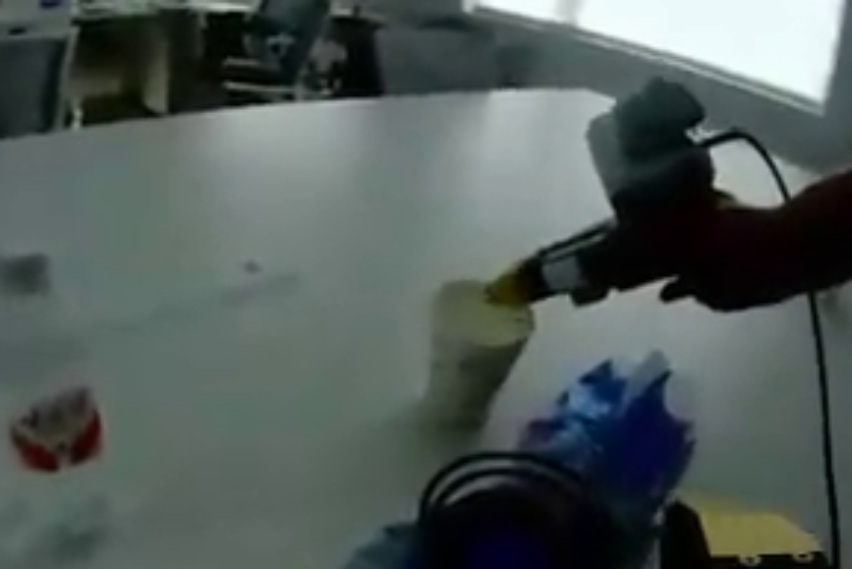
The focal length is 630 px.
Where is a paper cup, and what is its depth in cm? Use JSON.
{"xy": [482, 337], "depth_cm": 40.6}
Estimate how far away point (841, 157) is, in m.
1.717
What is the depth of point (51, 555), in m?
0.288
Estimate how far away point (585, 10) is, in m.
2.516
